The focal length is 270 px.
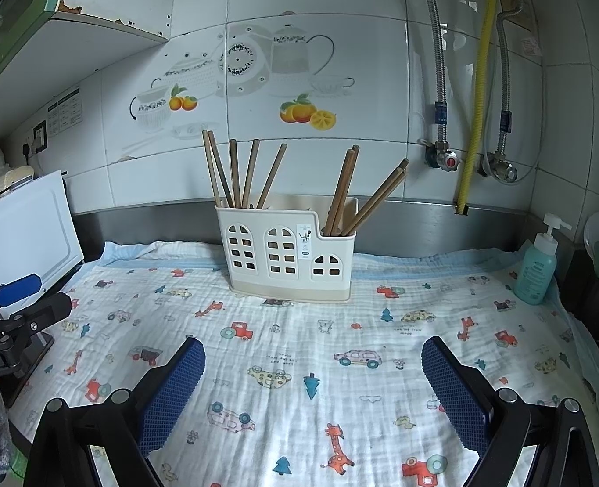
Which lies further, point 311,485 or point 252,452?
point 252,452

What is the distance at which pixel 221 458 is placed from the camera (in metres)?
0.182

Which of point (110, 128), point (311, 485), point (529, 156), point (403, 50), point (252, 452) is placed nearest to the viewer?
point (311, 485)

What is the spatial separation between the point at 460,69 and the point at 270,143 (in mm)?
398

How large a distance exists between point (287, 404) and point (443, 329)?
0.231 metres

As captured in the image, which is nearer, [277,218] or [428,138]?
[277,218]

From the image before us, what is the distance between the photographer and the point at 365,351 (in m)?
0.303

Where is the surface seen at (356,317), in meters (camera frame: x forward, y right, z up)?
(0.362, 0.080, -0.102)

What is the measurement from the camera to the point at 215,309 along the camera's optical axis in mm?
385

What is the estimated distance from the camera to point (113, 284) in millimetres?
449

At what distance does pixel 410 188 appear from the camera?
484 mm

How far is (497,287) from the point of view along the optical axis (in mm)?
393

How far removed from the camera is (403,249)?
0.508m

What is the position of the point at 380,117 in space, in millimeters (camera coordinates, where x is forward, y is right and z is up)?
(434, 142, 230)

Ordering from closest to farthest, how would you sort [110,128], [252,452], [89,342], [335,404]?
[252,452] < [335,404] < [89,342] < [110,128]

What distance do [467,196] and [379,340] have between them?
0.360m

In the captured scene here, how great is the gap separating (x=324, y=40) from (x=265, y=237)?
1.205 ft

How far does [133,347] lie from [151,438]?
33.0 cm

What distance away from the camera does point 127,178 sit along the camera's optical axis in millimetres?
525

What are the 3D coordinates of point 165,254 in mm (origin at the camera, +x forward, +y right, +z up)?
(522, -284, -19)

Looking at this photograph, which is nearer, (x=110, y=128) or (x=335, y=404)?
(x=335, y=404)

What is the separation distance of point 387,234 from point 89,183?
731 millimetres

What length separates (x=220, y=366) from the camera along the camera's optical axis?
11.39 inches
